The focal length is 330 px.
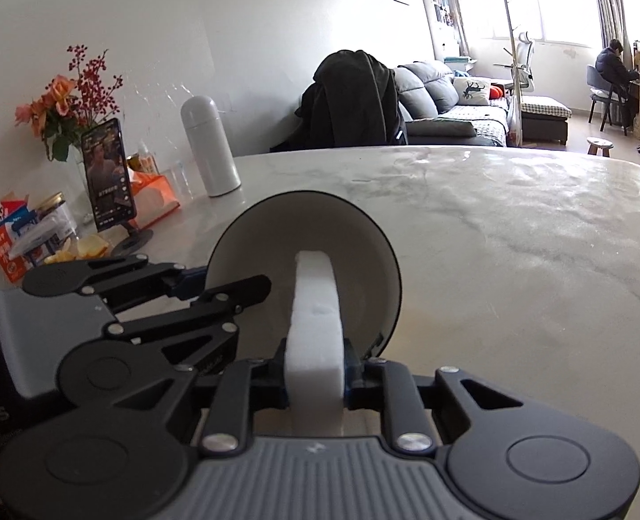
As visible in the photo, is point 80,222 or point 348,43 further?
point 348,43

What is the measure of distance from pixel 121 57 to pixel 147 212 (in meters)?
0.61

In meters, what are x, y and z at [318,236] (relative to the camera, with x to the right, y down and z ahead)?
(-0.001, -0.013, 0.179)

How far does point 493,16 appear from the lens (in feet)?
10.32

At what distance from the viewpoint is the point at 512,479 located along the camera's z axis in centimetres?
4.1

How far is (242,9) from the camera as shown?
1.03m

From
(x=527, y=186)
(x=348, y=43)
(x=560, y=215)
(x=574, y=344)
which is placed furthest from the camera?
(x=348, y=43)

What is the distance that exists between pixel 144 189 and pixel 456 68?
401.9cm

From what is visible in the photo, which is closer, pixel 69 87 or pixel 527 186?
pixel 527 186

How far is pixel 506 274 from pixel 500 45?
15.704 feet

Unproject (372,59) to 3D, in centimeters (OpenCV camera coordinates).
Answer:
(20.4, -78.1, 110.7)

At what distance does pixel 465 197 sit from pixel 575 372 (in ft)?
0.85

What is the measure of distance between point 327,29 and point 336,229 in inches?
72.73

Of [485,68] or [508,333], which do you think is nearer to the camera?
[508,333]

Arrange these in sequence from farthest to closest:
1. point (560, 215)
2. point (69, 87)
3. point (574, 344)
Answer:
point (69, 87), point (560, 215), point (574, 344)

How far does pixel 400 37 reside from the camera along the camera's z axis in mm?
2391

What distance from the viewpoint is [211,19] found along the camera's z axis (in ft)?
3.05

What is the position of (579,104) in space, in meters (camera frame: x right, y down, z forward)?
(3.497, -2.115, 3.049)

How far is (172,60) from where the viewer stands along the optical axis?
0.86 meters

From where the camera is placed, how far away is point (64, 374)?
0.302 ft

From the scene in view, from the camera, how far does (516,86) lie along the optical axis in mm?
2214

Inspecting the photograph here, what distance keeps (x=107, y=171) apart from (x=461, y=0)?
5.06 m

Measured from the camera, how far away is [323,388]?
8.8 cm
